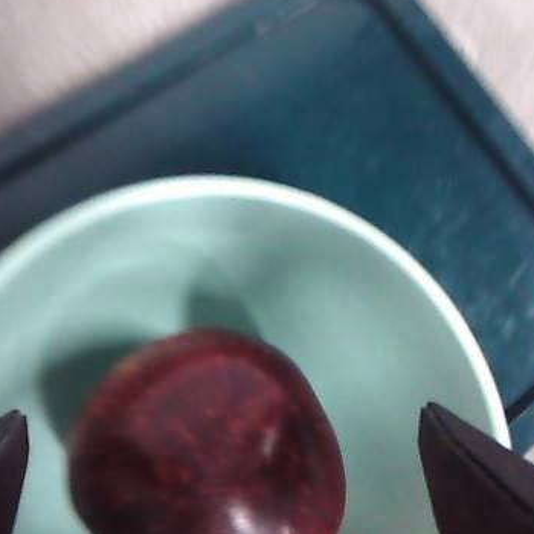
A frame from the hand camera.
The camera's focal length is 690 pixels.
The end effector points straight at the plum after shifting 4 mm to the left and 13 mm down.
